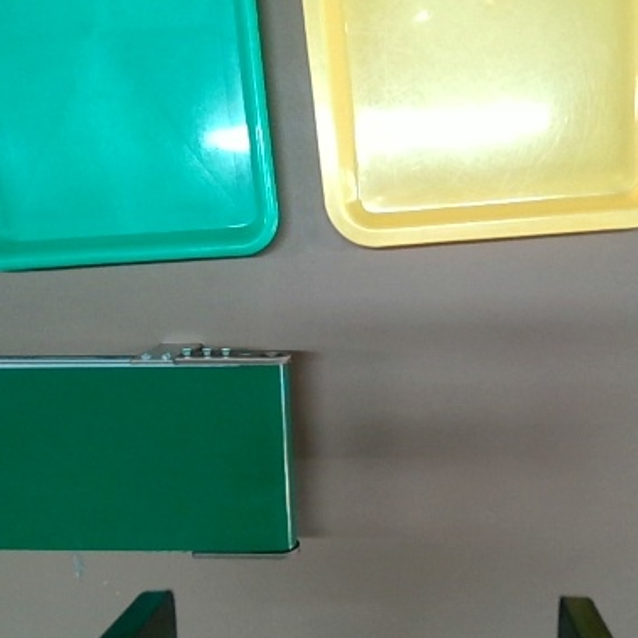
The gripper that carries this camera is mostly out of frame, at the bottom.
Q: lateral offset of the yellow tray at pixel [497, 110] from the end effector's fingertips. Report lengths in mm. Just the number. Count right as positive.
75

What is the projected distance from the fingertips to the yellow tray along the approach direction, in mm? Just the number.
355

